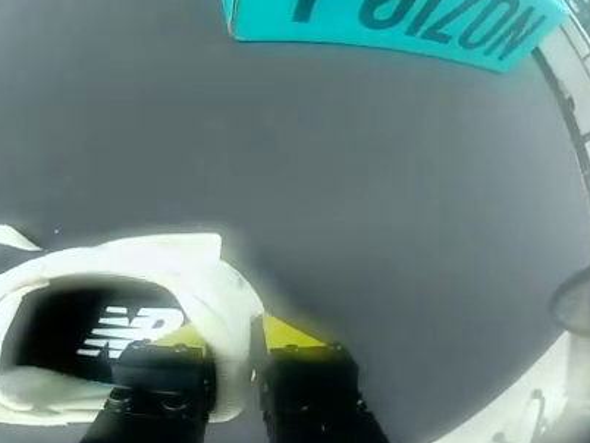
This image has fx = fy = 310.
Determine whether point (21, 245) is positioned at a distance of less than 10 centimetres from the camera. no
Please compute the straight-line distance between point (382, 203) and point (245, 101). It's about 13.3 centimetres.
i need the depth for point (104, 317) Its depth is about 12.6 centimetres.
the depth at point (382, 203)? 24.0 centimetres from the camera.
Where along the depth axis is point (455, 324), counting from the camera? It's about 24.2 centimetres away.
